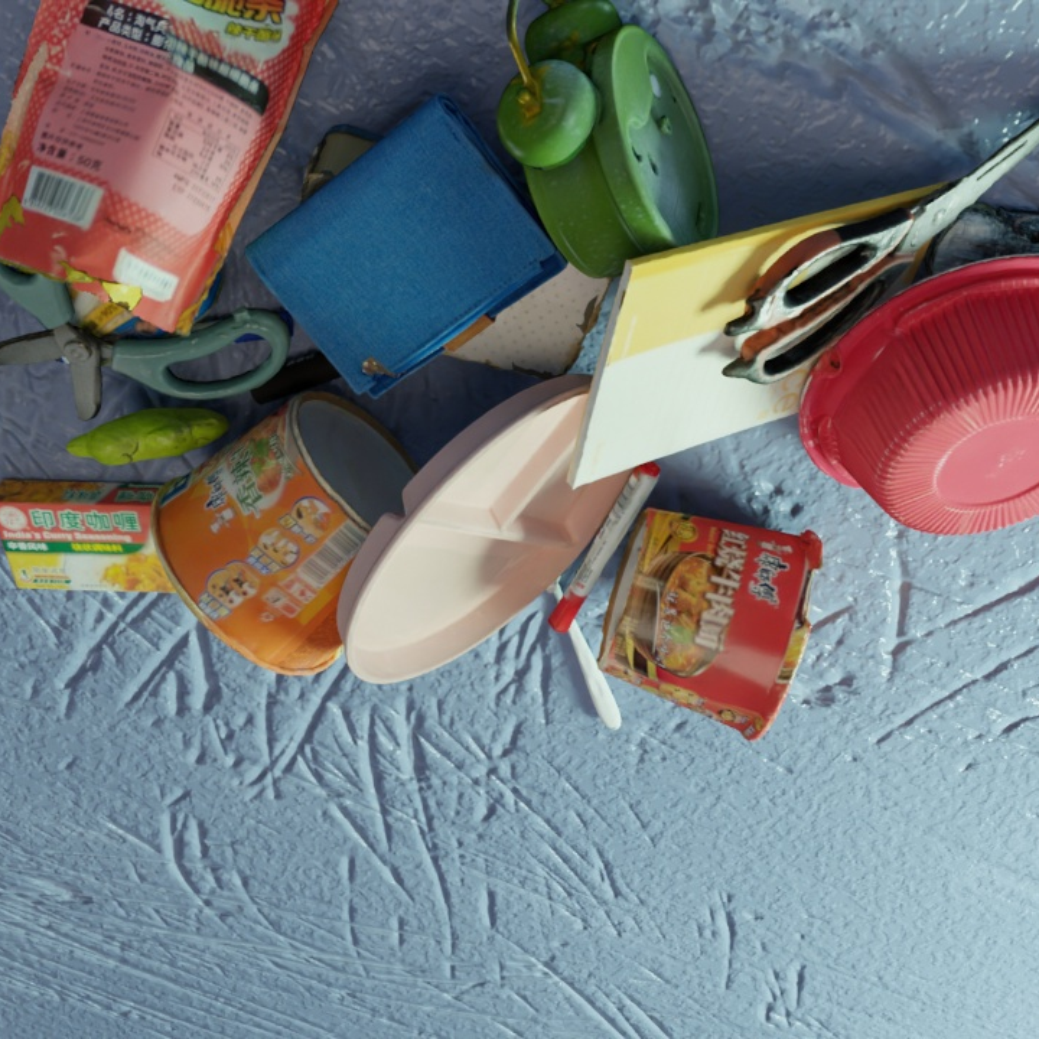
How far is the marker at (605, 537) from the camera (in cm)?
85.3
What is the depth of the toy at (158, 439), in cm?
79.0
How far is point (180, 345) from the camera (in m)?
0.78
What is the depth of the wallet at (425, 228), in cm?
65.6
